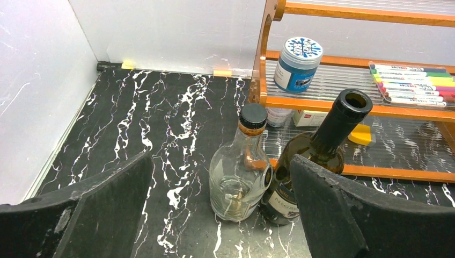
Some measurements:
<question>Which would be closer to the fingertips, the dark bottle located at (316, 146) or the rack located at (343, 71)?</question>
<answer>dark bottle</answer>
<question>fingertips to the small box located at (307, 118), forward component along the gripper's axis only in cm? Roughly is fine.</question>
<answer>26</answer>
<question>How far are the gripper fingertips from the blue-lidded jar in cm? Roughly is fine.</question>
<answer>26</answer>
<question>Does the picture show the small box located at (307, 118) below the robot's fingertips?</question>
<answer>no</answer>
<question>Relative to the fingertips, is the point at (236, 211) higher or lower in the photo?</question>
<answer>lower</answer>
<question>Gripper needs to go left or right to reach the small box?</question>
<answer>right</answer>
